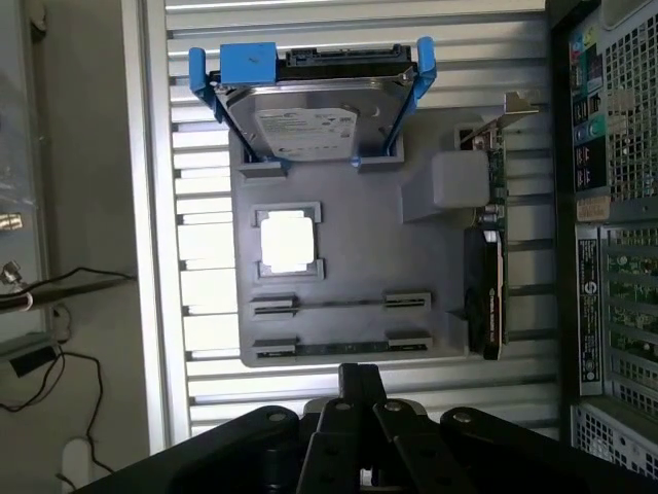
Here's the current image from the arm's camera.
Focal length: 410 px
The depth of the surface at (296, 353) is 13 in.
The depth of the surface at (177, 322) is 14 in.
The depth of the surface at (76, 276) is 47 in.
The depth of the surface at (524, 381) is 14 in.
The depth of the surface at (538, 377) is 14 in.
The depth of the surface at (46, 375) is 49 in.
